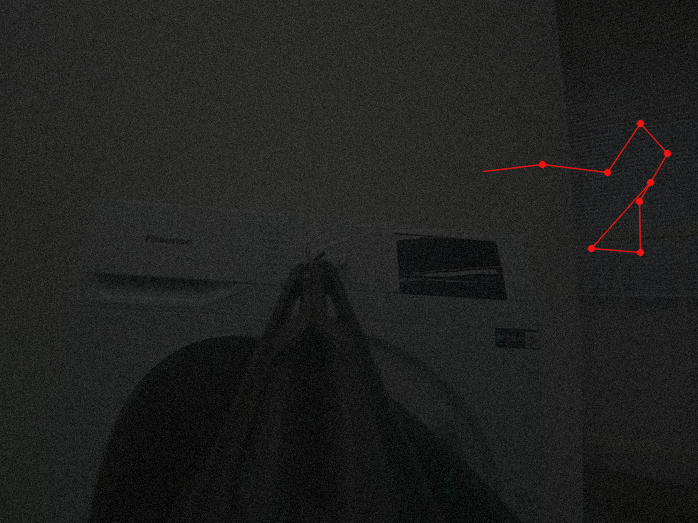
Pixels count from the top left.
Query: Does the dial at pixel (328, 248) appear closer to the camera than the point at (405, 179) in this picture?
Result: yes
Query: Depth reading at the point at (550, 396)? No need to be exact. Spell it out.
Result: one hundred twenty-three centimetres
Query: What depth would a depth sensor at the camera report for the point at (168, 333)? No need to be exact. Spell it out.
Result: forty-one centimetres
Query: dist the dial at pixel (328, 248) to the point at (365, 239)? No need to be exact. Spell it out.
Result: six centimetres
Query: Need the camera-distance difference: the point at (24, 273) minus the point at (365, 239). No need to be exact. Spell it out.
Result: thirty-three centimetres
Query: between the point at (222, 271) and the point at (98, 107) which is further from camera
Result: the point at (98, 107)
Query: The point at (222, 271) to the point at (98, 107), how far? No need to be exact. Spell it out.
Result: eighty-five centimetres
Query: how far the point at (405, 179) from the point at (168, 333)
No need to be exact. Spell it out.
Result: ninety-one centimetres
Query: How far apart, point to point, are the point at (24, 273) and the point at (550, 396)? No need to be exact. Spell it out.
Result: one hundred fifty-nine centimetres
